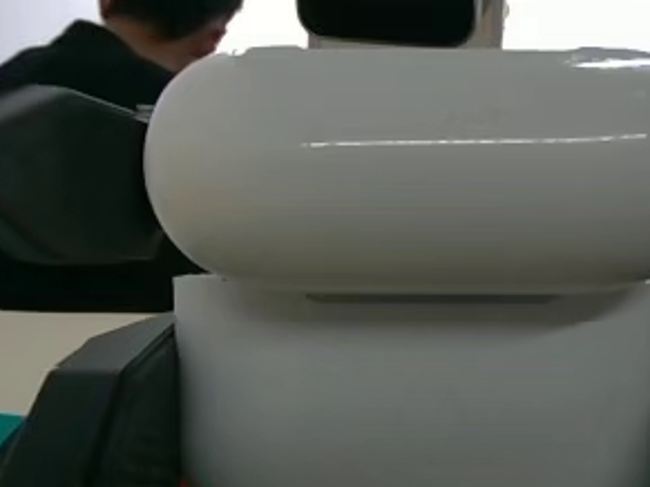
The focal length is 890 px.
The surface at (x=217, y=126) is at a depth of 8.0 centimetres.
Relative to the camera, the surface at (x=367, y=258) sits at a depth of 7.9 centimetres.
The Euclidean distance from the surface at (x=197, y=77) to the surface at (x=570, y=222) measures 3.7 centimetres.
In camera coordinates, the surface at (x=570, y=222) has a depth of 7.6 centimetres.
